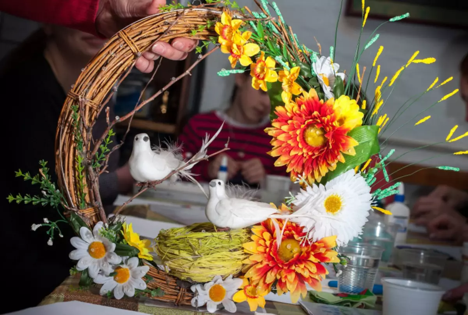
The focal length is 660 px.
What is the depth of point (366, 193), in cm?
83.6
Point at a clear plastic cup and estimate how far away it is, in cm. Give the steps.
Position in the image: (359, 267)
Opposite edges: (348, 293), (370, 244)
Size in the image = sqrt((370 - 348)^2 + (293 - 244)^2) = 54 px
True size: about 8.0 cm
Distance from the camera = focal length * true size / size in the image = 660 * 8.0 / 54 = 97.8 cm
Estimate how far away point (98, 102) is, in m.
0.836
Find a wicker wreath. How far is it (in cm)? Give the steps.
Position in the image: (95, 104)
Opposite edges: (93, 226), (142, 20)
Size in the image = sqrt((142 - 93)^2 + (226 - 20)^2) = 212 px
True size: about 26.9 cm
Distance from the camera = focal length * true size / size in the image = 660 * 26.9 / 212 = 83.7 cm
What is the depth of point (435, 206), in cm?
191.6
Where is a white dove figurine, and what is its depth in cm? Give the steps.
Position in the image: (162, 160)
Opposite edges: (128, 163), (205, 154)
Size in the image = sqrt((205 - 128)^2 + (163 - 154)^2) = 78 px
True size: about 9.9 cm
Distance from the camera = focal length * true size / size in the image = 660 * 9.9 / 78 = 83.8 cm
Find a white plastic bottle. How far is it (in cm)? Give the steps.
Position in the image: (399, 216)
Opposite edges: (400, 184), (400, 244)
Size in the image = 244 - 184 = 60 px
True size: about 13.1 cm
Distance from the camera = focal length * true size / size in the image = 660 * 13.1 / 60 = 144.1 cm
